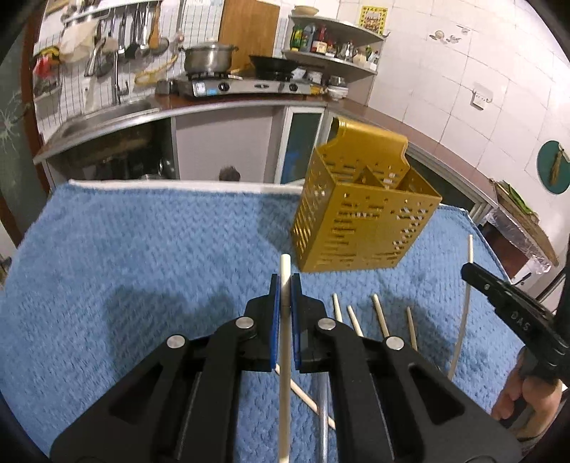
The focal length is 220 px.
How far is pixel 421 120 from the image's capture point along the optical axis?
1.229 m

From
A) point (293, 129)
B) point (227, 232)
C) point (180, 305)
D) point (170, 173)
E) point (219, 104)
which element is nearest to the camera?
point (180, 305)

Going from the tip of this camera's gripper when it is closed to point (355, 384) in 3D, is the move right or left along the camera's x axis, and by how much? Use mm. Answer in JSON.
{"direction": "right", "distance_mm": 18}

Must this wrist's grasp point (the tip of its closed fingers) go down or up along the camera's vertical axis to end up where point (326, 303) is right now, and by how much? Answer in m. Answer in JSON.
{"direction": "down", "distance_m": 0.052}

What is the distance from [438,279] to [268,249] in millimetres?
281

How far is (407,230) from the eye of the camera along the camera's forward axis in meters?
0.242

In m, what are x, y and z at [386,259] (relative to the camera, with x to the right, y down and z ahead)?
(0.140, 0.045, 0.277)

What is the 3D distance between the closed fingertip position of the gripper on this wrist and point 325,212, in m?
0.093

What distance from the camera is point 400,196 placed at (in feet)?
0.647

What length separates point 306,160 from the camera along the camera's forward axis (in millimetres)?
1434

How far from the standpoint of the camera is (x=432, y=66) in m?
0.948

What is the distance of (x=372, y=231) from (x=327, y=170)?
8.8cm

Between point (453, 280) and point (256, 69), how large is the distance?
4.420ft

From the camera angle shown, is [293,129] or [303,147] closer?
[293,129]

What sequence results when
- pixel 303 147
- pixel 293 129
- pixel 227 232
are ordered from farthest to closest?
pixel 303 147 > pixel 293 129 > pixel 227 232

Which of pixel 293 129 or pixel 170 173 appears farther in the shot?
pixel 293 129

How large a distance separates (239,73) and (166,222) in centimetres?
131.1

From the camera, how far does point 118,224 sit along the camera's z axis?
0.838ft

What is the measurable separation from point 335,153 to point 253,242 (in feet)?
0.493

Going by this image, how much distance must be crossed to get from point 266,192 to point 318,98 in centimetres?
120.8

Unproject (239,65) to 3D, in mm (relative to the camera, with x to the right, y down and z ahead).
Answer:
(-299, -1085, 1163)

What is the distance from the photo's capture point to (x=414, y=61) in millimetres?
1034

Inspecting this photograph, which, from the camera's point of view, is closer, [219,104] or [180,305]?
[180,305]

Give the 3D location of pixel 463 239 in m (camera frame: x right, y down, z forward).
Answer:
(0.421, 0.029, 0.392)

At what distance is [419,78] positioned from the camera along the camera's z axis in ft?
3.530

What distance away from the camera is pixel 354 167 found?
25.7 cm

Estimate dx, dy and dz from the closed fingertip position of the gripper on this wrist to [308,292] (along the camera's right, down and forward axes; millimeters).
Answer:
(28, 41, 114)
